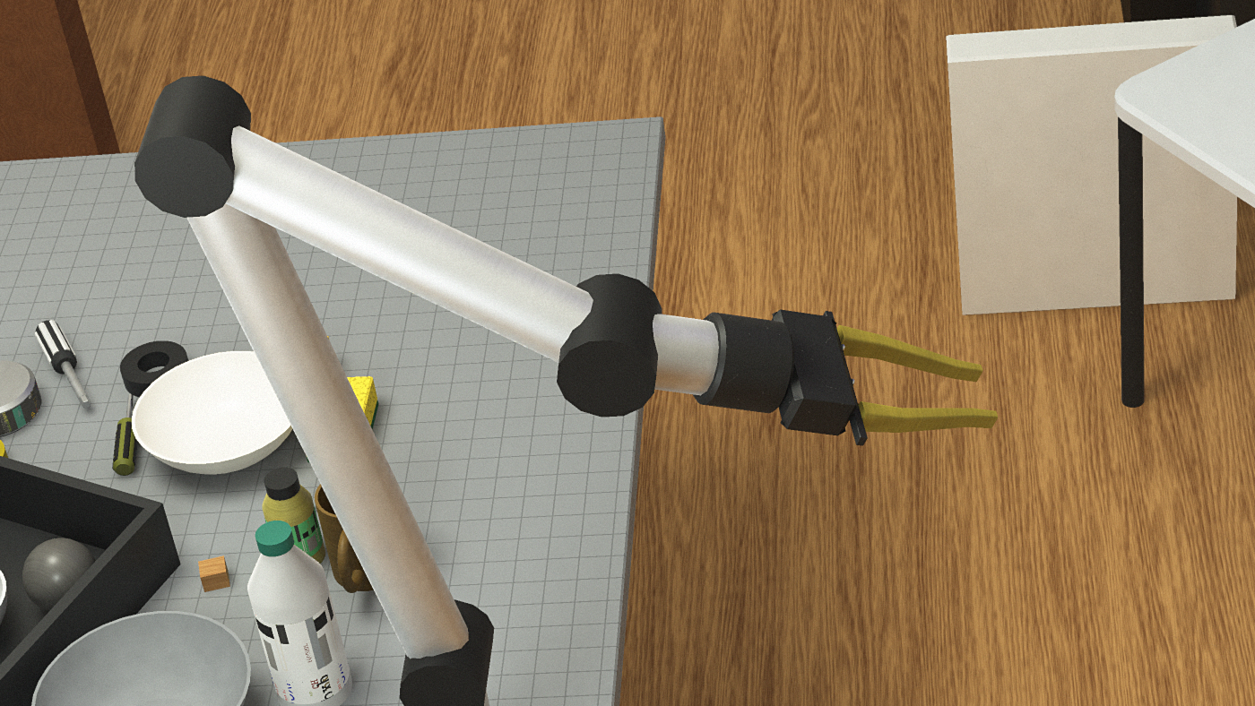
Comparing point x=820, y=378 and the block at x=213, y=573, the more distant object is the block at x=213, y=573.
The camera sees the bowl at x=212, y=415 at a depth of 2.7 m.
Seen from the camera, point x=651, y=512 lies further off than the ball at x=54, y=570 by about 1.0 m.
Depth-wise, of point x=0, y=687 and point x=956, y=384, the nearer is point x=0, y=687.
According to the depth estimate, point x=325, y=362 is 2.0 m from the camera.
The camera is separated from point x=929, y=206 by 3.9 m.
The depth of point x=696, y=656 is 3.3 m.
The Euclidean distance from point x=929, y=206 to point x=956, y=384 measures 0.4 m.
